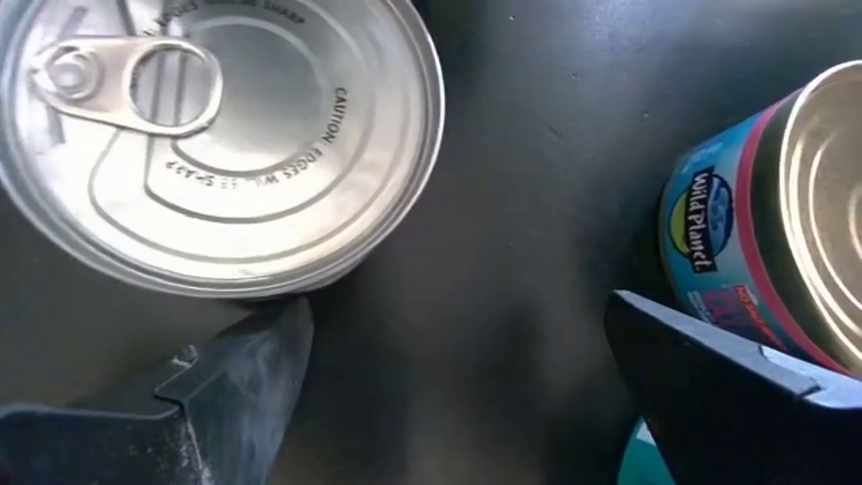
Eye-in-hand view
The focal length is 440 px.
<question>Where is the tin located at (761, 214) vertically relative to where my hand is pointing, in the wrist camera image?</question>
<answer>2.6cm up.</answer>
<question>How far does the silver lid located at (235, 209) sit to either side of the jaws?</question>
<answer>4.9cm left.</answer>
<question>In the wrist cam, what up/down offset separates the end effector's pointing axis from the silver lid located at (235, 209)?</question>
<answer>3.2cm up.</answer>
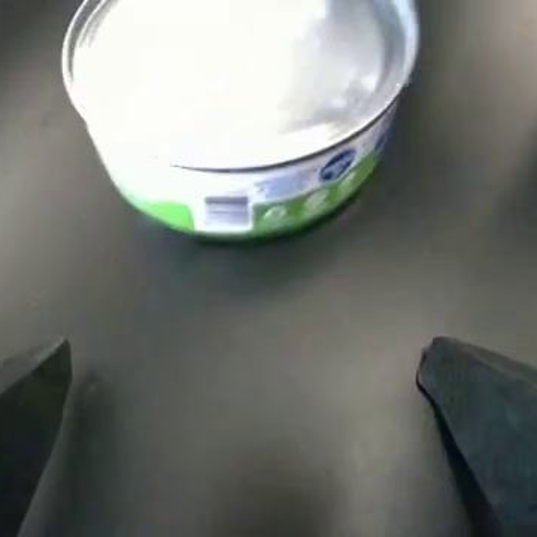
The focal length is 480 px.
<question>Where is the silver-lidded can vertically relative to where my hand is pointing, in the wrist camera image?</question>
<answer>5.7cm up.</answer>
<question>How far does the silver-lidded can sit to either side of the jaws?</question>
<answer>0.6cm right.</answer>
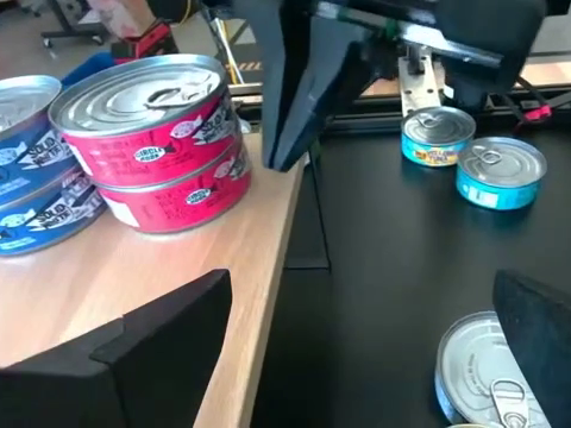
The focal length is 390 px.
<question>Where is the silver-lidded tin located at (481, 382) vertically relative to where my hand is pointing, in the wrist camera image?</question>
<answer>12.2cm down.</answer>
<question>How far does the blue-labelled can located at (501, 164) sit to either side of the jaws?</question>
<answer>16.3cm right.</answer>
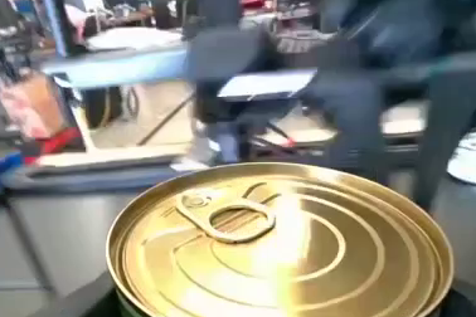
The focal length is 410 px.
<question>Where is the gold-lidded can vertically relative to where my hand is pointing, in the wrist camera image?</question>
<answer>1.2cm up.</answer>
